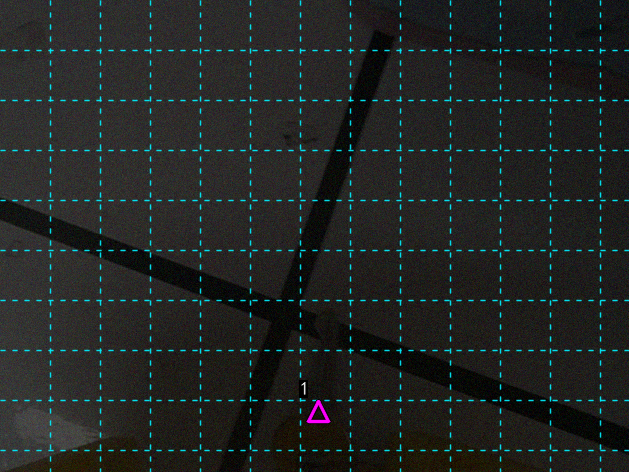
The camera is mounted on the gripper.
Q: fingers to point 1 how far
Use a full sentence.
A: From the end effector fingertips to point 1 it is 0.5 in.
